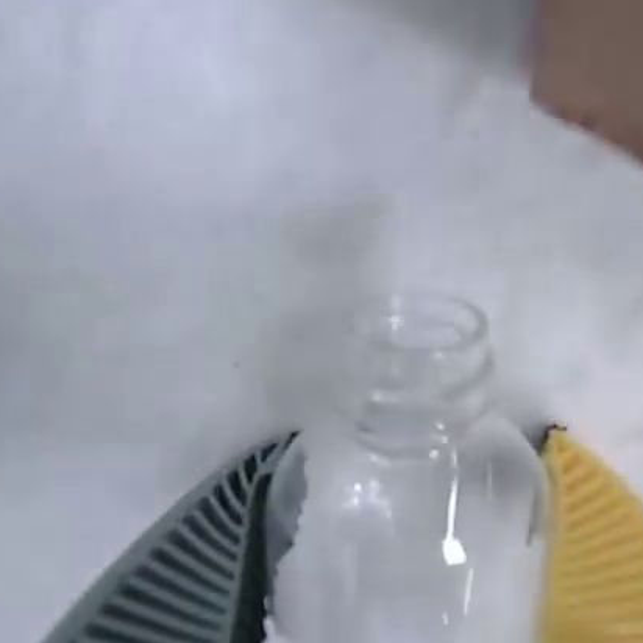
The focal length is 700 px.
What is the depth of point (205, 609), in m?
0.107
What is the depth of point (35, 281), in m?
0.111
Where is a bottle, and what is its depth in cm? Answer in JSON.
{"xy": [408, 506], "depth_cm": 12.6}
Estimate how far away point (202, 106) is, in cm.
10.1
